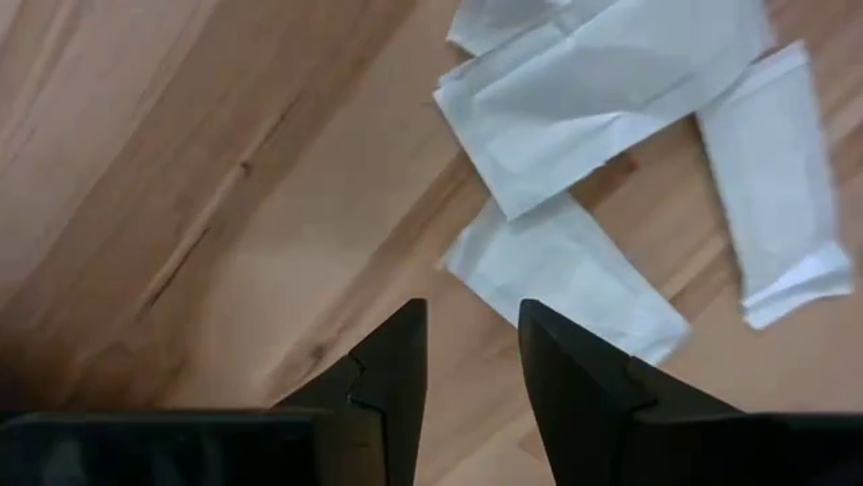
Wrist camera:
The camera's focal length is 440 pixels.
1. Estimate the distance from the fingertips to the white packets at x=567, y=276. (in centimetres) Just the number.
4.0
